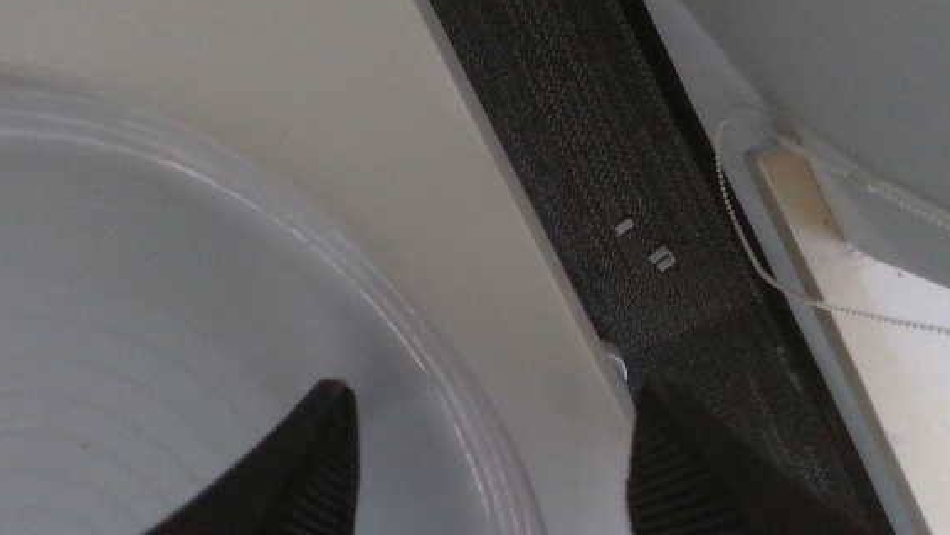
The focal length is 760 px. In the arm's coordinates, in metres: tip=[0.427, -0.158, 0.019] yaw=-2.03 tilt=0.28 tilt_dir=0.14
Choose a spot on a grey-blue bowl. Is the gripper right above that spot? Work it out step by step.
Grey-blue bowl: at (103, 333)
Spot straight below the gripper: (507, 394)
Gap right in the image: about -0.078 m
Gap up in the image: about 0.007 m
Image right, in the arm's axes = (cos(yaw), sin(yaw)) = (cos(-2.03), sin(-2.03)) = (-0.443, -0.896)
Image up, in the arm's axes = (-sin(yaw), cos(yaw)) = (0.896, -0.443)
Move = gap right * image right + gap up * image up = -0.078 * (-0.443, -0.896) + 0.007 * (0.896, -0.443) = (0.041, 0.067) m
Target = tip + move = (0.427, -0.158) + (0.041, 0.067) = (0.468, -0.091) m
Length of the move = sqrt(0.041^2 + 0.067^2) = 0.079 m
Lined up (within 0.02 m)? 0.079 >= 0.02, so no
